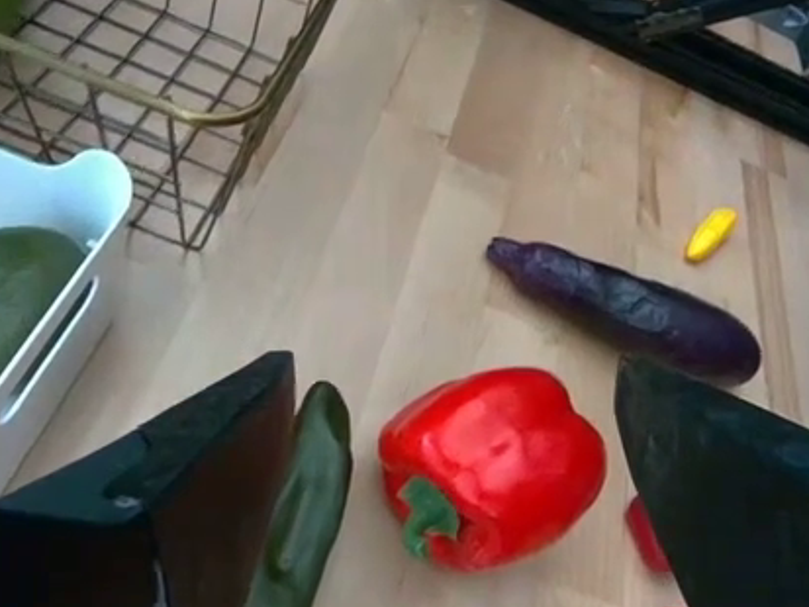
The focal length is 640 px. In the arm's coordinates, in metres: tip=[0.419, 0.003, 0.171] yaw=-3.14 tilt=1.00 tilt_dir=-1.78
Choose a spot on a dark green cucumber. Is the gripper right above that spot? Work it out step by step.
Dark green cucumber: pixel (300, 500)
Going straight down, the gripper lands at: (302, 556)
Gap right in the image ≈ -0.002 m
Gap up in the image ≈ 0.021 m
Image right, in the arm's axes = (cos(yaw), sin(yaw)) = (cos(-3.14), sin(-3.14)) = (-1.000, -0.002)
Image up, in the arm's axes = (-sin(yaw), cos(yaw)) = (0.002, -1.000)
Move = gap right × image right + gap up × image up = -0.002 × (-1.000, -0.002) + 0.021 × (0.002, -1.000) = (0.002, -0.021) m
New position = tip + move = (0.419, 0.003) + (0.002, -0.021) = (0.421, -0.018) m
Length of the move = √(0.002² + (-0.021)²) = 0.021 m
Lined up (within 0.02 m)? 0.021 ≥ 0.02, so no
